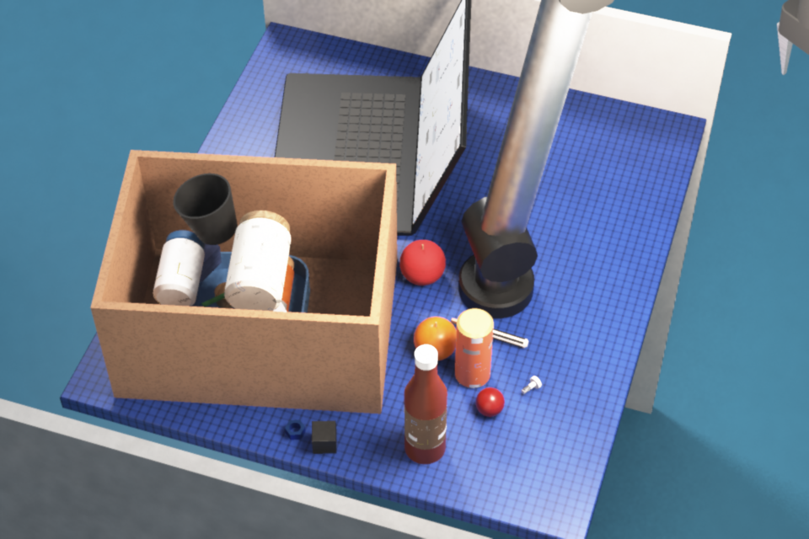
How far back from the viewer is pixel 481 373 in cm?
233.0

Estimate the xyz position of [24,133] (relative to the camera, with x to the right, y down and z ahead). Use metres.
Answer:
(-0.952, -0.341, 3.950)

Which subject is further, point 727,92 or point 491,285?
point 727,92

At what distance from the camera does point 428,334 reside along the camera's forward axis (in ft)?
7.71

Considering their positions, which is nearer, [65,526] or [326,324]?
[65,526]

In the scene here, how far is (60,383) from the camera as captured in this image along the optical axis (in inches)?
136.66

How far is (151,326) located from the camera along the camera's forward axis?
2.20 meters

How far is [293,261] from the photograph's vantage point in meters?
2.47

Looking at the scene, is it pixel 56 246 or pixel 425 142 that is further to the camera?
pixel 56 246

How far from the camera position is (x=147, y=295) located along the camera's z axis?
2469 mm

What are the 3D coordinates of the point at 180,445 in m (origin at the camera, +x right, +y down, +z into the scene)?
(-0.478, 0.376, 3.369)

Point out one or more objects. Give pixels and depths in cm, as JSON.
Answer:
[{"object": "jar", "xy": [258, 262], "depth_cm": 223.3}, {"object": "cube", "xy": [324, 437], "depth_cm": 226.5}]

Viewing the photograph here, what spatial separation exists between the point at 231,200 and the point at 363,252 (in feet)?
0.90

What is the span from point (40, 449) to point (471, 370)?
0.82m

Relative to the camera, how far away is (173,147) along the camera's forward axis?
12.851ft

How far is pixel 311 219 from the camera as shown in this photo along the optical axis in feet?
8.01

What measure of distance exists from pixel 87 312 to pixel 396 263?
1.30 metres

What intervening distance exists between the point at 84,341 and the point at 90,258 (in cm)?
24.3
